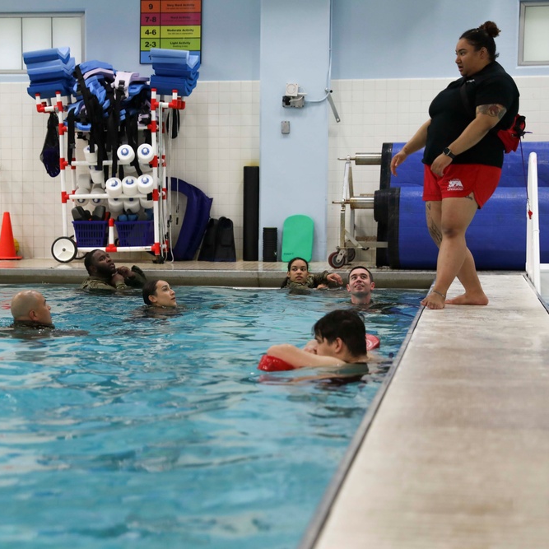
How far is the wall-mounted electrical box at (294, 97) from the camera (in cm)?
1041.4
